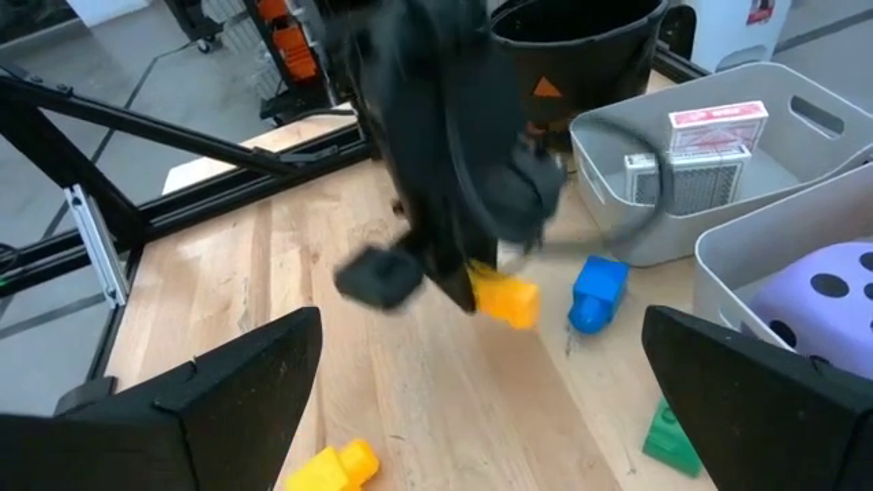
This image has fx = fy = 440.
If the photo is rotated 90 degrees clockwise, which ends up farther left: the blue block at column 598, row 287 or the green block at column 669, row 448?

the green block

If a spotlight crossed the photo starting at the right edge, would it light the green block at column 669, row 448 before or after lighting the centre?

before

